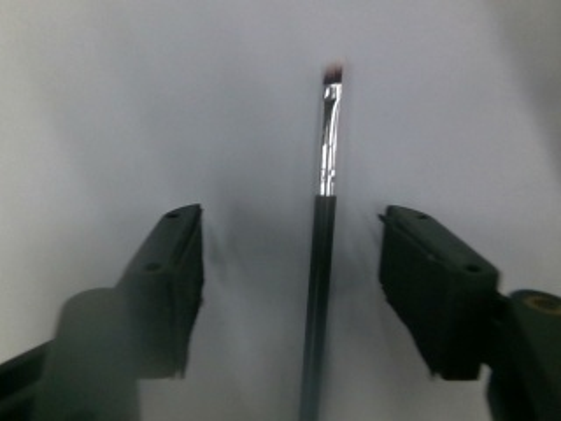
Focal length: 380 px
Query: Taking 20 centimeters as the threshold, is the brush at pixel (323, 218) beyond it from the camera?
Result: no
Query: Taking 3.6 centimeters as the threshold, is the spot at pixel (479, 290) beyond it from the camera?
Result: yes
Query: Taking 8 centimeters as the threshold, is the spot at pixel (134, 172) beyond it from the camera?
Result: yes
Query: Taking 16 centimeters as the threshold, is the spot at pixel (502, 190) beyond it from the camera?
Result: no
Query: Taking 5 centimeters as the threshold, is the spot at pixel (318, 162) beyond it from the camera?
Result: yes
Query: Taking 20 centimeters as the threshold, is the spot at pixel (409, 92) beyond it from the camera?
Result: no
